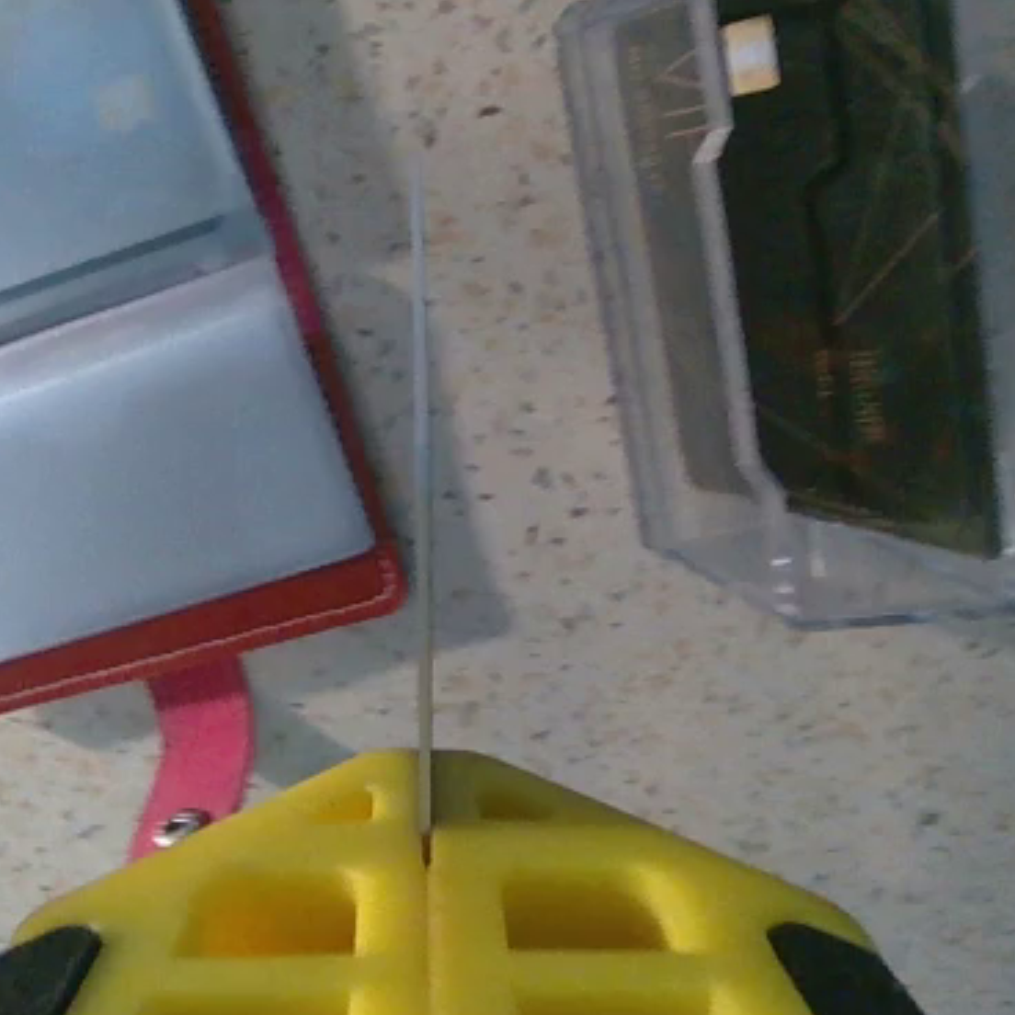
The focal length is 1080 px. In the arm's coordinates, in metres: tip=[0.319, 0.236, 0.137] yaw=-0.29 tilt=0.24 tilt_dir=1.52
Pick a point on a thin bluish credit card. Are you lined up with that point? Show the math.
Thin bluish credit card: pixel (426, 481)
Where the gripper would land: (459, 437)
Offset right in the image ≈ -0.007 m
Offset up in the image ≈ -0.009 m
Image right, in the arm's axes = (cos(yaw), sin(yaw)) = (cos(-0.29), sin(-0.29)) = (0.958, -0.286)
Image up, in the arm's axes = (-sin(yaw), cos(yaw)) = (0.286, 0.958)
Move = offset right * image right + offset up * image up = -0.007 * (0.958, -0.286) + (-0.009) * (0.286, 0.958) = (-0.009, -0.007) m
New position = tip + move = (0.319, 0.236) + (-0.009, -0.007) = (0.310, 0.229) m
Distance to move = sqrt((-0.009)^2 + (-0.007)^2) = 0.011 m
Lined up (within 0.02 m)? 0.011 < 0.02, so yes
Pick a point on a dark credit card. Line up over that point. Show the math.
Dark credit card: pixel (850, 233)
Where the gripper would land: (459, 437)
Offset right in the image ≈ 0.059 m
Offset up in the image ≈ 0.043 m
Image right, in the arm's axes = (cos(yaw), sin(yaw)) = (cos(-0.29), sin(-0.29)) = (0.958, -0.286)
Image up, in the arm's axes = (-sin(yaw), cos(yaw)) = (0.286, 0.958)
Move = offset right * image right + offset up * image up = 0.059 * (0.958, -0.286) + 0.043 * (0.286, 0.958) = (0.069, 0.024) m
New position = tip + move = (0.319, 0.236) + (0.069, 0.024) = (0.388, 0.260) m
Distance to move = sqrt(0.069^2 + 0.024^2) = 0.073 m
Lined up before the move (within 0.02 m)? 0.073 >= 0.02, so no
